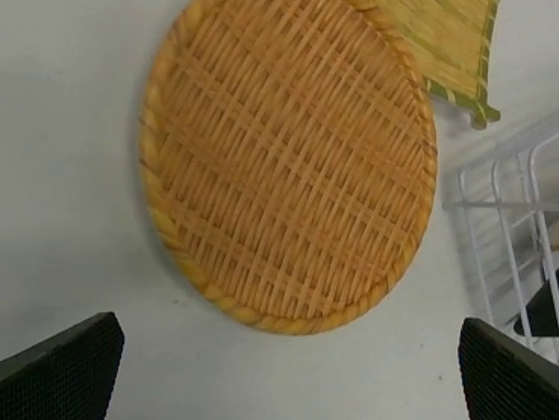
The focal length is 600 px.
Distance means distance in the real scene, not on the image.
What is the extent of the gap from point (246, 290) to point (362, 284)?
2.86 inches

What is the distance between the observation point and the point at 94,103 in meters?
0.253

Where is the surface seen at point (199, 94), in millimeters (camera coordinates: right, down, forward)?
(-35, -50, 265)

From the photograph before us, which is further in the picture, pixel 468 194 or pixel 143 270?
pixel 468 194

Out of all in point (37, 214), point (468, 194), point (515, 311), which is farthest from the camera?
point (515, 311)

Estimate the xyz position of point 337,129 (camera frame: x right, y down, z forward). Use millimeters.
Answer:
(31, -42, 315)

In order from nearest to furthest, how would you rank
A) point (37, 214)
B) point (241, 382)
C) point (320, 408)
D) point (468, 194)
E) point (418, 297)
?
1. point (37, 214)
2. point (241, 382)
3. point (320, 408)
4. point (418, 297)
5. point (468, 194)

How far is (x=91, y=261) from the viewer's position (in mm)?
251

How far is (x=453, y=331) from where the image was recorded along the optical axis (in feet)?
1.260

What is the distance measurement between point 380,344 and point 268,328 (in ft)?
0.324

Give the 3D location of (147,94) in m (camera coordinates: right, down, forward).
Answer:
(-0.052, -0.046, 0.244)

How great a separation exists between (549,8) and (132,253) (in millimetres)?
365

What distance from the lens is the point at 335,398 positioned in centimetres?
32.7

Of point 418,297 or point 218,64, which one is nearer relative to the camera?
point 218,64

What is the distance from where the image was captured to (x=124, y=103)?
260 millimetres

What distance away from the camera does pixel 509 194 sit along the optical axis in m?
0.419

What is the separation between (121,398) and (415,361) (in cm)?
18.8

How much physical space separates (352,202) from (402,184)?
0.115 ft

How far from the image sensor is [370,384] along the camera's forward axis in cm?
34.3

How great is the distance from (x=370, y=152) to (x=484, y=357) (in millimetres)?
213

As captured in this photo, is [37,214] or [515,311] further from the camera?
[515,311]

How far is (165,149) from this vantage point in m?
0.253

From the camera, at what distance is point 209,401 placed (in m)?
0.283
